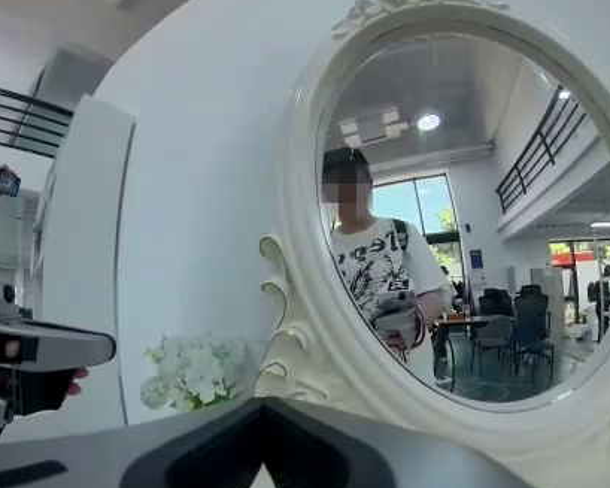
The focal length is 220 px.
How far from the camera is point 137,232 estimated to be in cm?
58.4

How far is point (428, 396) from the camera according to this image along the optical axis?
195 millimetres

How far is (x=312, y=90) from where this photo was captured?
0.325m

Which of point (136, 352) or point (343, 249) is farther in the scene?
point (136, 352)

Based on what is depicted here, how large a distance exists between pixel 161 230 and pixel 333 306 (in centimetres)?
50.5

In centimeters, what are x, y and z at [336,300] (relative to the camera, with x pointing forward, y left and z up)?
(25.0, -3.6, -6.3)

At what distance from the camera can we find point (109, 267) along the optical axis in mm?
598

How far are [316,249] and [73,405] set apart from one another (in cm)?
86.0

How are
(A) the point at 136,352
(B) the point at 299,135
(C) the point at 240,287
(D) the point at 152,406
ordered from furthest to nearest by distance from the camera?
1. (A) the point at 136,352
2. (C) the point at 240,287
3. (B) the point at 299,135
4. (D) the point at 152,406

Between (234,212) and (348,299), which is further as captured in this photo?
(234,212)

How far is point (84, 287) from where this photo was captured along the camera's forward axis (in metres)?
0.504

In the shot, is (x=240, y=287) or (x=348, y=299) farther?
(x=240, y=287)

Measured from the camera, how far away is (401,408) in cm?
19.6

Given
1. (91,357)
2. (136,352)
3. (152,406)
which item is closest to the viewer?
(91,357)

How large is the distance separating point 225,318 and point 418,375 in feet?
1.065

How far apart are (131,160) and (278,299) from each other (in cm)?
85.1

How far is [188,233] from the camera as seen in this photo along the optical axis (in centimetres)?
47.2

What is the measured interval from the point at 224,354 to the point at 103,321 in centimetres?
63.3

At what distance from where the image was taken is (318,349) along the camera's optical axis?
0.827ft

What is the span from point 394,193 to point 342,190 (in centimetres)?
6.7

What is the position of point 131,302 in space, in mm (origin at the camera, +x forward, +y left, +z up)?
(543, 524, -163)

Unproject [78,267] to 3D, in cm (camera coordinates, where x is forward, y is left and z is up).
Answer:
(50.0, 71.7, -4.6)

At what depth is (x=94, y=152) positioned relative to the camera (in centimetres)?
60.8
